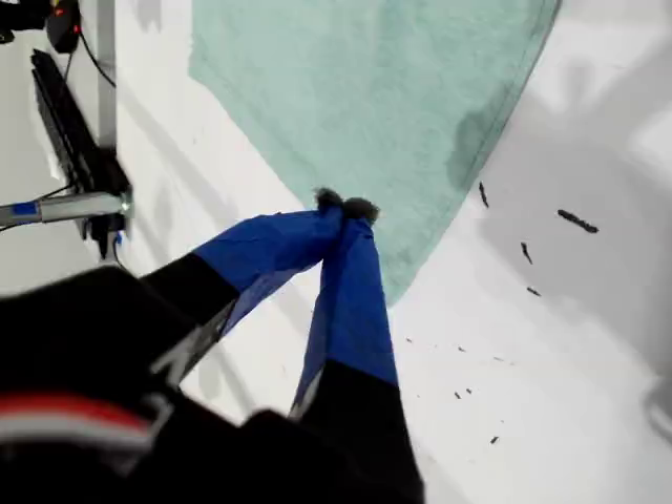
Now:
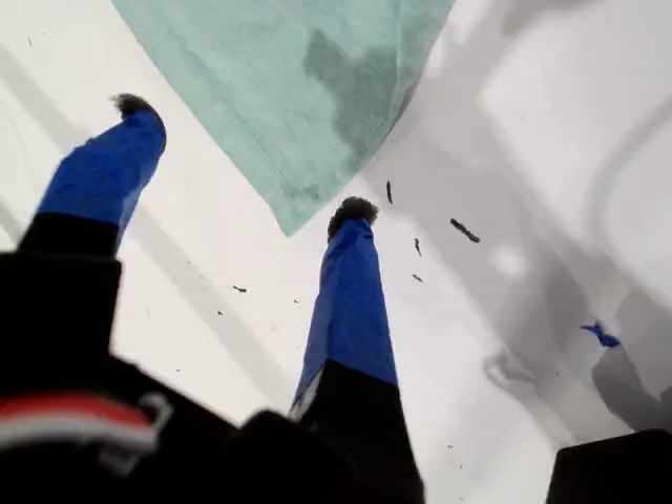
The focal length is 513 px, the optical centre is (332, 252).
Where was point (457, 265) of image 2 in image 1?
[574, 265]
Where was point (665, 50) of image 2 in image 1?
out of view
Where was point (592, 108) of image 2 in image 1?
out of view
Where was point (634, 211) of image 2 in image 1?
out of view
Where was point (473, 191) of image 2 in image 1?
[576, 172]
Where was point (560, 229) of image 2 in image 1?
out of view
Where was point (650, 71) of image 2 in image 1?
out of view
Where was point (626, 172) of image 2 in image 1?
out of view
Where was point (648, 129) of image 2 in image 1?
out of view
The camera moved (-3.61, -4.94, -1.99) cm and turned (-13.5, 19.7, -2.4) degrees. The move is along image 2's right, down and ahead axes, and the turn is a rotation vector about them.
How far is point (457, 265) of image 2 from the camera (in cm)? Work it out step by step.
Same point in image 1: (574, 265)
Lens distortion: small
Corrected for the turn = (574, 265) rotated by (13.5, -19.7, 2.4) degrees = (386, 152)
Parallax in y = 152 - 265 = -113 px
Pixels from centre = 152 - 252 = -100 px
Depth = (focal length * move down - pixels from centre * move ahead) / parallax = (513 * (-4.94) - (-100) * (-1.99)) / (-113) = (-2534.22 - 199) / (-113) = -2733.22 / (-113) = 24.2 cm
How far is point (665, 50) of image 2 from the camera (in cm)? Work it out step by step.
Same point in image 1: out of view, so can't triangulate
Depth by eye ≈ 17.1 cm
